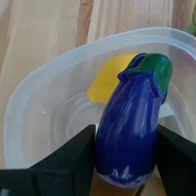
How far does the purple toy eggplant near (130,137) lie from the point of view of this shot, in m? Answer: 0.083 metres
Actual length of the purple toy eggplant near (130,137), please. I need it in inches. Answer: 2.8 inches
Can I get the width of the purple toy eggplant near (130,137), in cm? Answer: 2.8 centimetres
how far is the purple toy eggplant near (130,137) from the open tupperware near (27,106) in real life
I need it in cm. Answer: 13.9 centimetres
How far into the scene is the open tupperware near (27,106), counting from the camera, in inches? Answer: 7.3 inches
